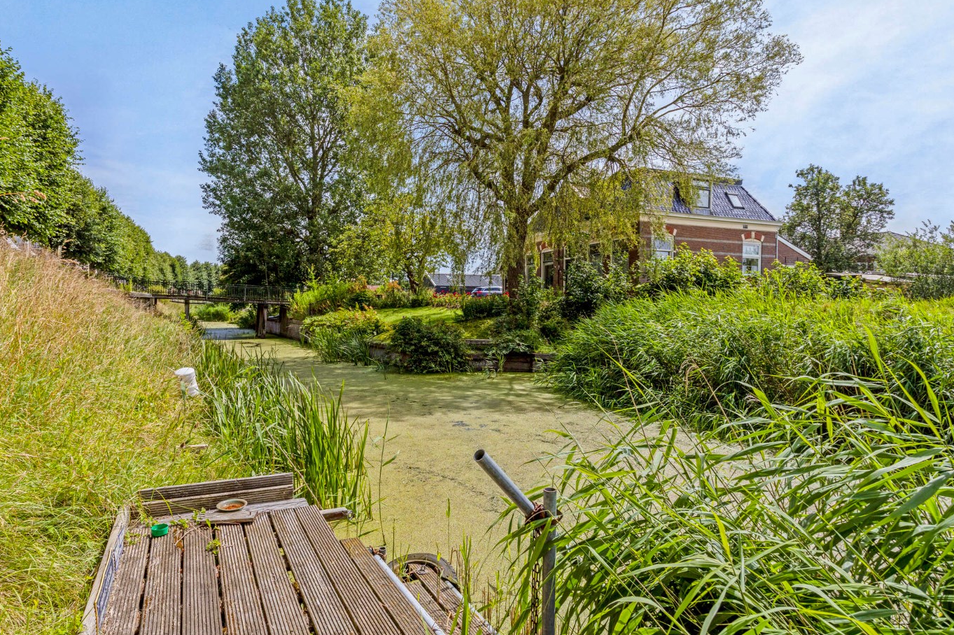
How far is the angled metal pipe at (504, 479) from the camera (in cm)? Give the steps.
Opposite edges: (476, 451), (532, 513)
True size: about 17.0 cm
Apparent size = sqrt((532 - 476)^2 + (513 - 451)^2) = 84 px
Focal length: about 520 px
Distance from the camera = focal length * true size / apparent size = 520 * 17.0 / 84 = 105.2 cm
